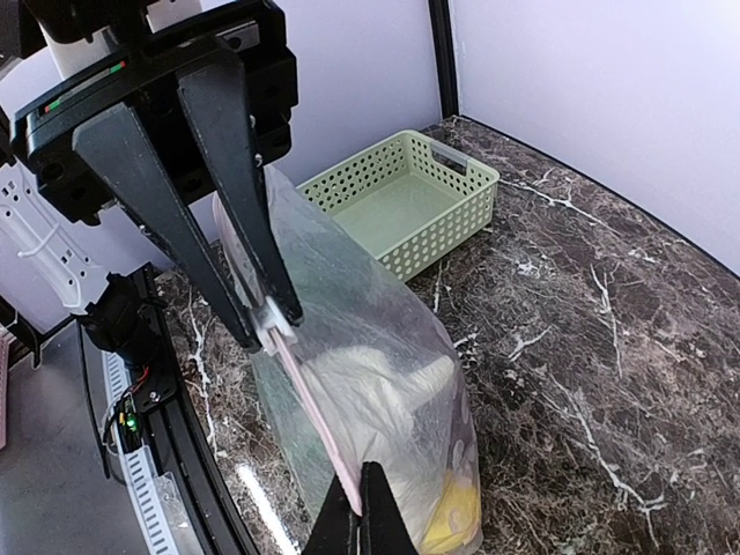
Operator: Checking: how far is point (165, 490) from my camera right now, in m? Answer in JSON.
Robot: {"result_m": 0.380}
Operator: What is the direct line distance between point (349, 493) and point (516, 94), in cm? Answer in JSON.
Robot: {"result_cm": 77.1}
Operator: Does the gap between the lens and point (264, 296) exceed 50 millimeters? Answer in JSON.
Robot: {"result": true}
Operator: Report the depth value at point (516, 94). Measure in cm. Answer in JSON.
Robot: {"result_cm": 66.3}
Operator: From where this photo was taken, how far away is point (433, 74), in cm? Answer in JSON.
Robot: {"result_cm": 77.7}
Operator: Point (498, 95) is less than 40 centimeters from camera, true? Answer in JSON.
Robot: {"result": false}
